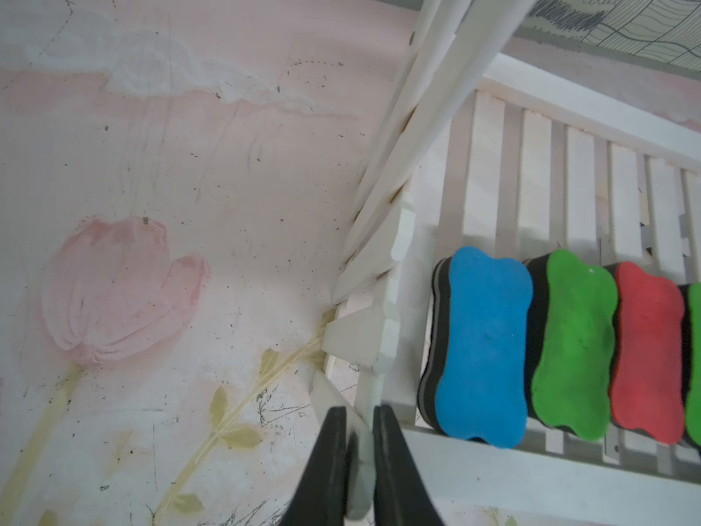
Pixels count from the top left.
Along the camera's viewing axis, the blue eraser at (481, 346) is 11.5 cm out.
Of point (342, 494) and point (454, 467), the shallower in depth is point (342, 494).
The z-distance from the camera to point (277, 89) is 29.4 cm.
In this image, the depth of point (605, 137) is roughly 17.1 cm.
